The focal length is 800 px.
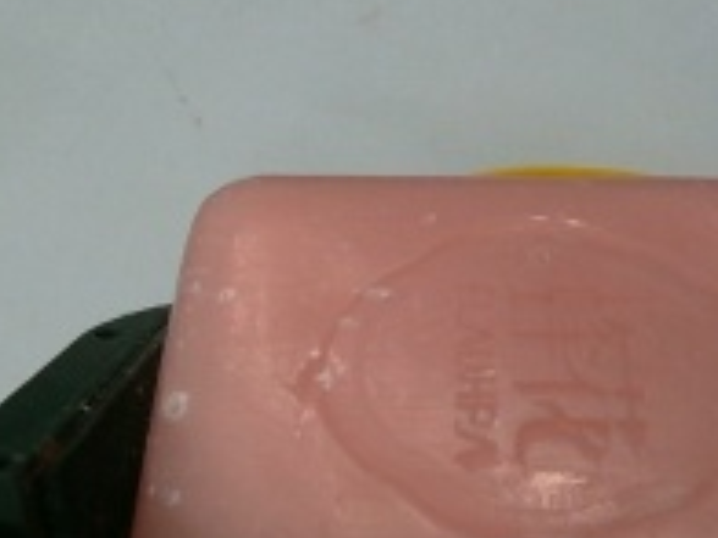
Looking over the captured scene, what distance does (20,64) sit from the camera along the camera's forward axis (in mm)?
342

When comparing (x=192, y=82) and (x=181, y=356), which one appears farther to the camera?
(x=192, y=82)

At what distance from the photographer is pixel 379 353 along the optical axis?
0.260ft

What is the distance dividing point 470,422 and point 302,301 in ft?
0.072

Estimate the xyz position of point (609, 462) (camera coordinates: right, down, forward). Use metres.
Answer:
(0.023, 0.018, 0.071)

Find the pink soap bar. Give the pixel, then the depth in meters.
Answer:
[551, 433], 0.073 meters

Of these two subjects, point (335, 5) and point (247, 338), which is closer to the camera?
point (247, 338)

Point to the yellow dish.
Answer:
(554, 170)

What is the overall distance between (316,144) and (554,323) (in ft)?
0.647

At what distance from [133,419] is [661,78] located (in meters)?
0.203

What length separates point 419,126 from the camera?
0.257 m

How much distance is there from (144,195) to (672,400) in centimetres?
23.5

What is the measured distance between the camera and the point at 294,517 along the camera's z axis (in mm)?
72

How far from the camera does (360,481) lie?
7.3 centimetres

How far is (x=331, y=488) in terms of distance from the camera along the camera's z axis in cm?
7.3

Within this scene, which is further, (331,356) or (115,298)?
(115,298)

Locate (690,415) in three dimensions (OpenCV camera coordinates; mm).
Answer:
(32, 14, 73)

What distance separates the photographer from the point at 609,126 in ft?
0.765

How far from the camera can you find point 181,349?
0.084m
